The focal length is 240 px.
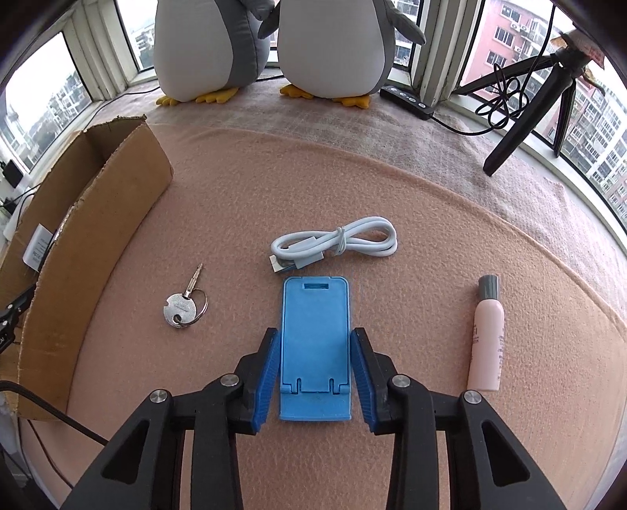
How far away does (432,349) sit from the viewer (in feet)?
0.403

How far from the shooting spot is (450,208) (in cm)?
16.0

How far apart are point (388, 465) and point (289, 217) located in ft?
0.542

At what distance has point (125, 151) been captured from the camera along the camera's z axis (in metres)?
0.110

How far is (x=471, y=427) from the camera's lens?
0.051 metres

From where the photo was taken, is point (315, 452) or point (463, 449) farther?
point (315, 452)

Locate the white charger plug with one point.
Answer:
(37, 247)

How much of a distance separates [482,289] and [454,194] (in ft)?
0.270

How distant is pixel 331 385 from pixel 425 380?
5.4 centimetres

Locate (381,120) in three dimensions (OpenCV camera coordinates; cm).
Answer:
(6.9, -15.6, 20.7)

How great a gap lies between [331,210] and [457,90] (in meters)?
0.264

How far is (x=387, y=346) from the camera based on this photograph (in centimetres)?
12.5

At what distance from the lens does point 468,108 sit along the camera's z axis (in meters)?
0.212

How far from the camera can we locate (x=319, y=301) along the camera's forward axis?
12.9cm

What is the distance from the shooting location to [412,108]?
214mm

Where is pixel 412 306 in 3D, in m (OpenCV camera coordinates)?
(0.057, 0.020, 0.133)

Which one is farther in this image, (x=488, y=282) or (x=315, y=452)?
(x=488, y=282)

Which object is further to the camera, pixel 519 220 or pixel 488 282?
pixel 519 220
